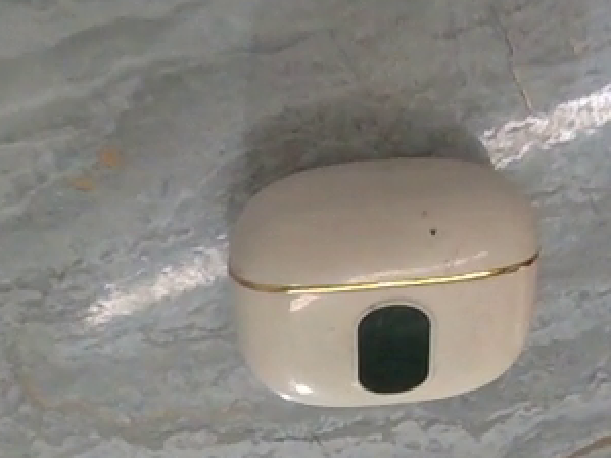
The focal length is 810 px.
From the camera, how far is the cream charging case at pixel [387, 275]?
I'd estimate 12.9 centimeters.
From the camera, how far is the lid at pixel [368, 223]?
I'd estimate 13.0 centimeters.
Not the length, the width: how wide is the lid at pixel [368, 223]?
Around 2.1 centimeters across.
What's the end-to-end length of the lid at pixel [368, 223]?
Best guess, 5.1 centimeters.
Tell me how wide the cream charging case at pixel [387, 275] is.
That'd be about 5.2 centimeters.
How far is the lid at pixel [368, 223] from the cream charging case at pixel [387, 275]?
I'd say 0.9 centimeters.
